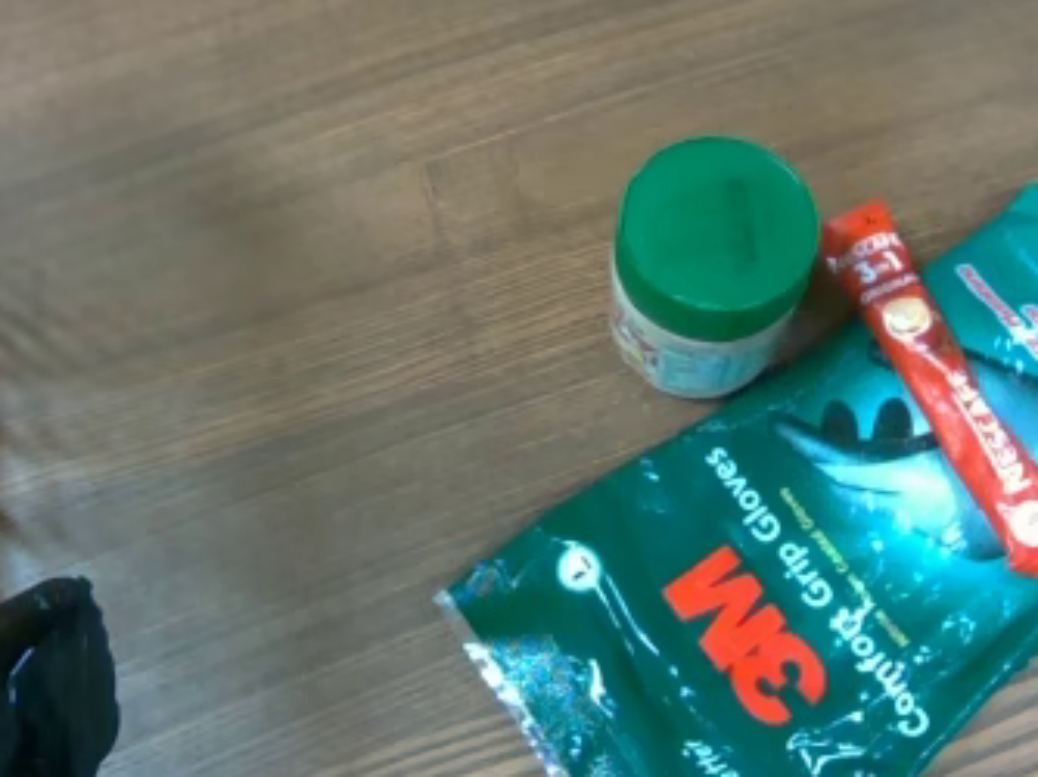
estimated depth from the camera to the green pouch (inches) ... 13
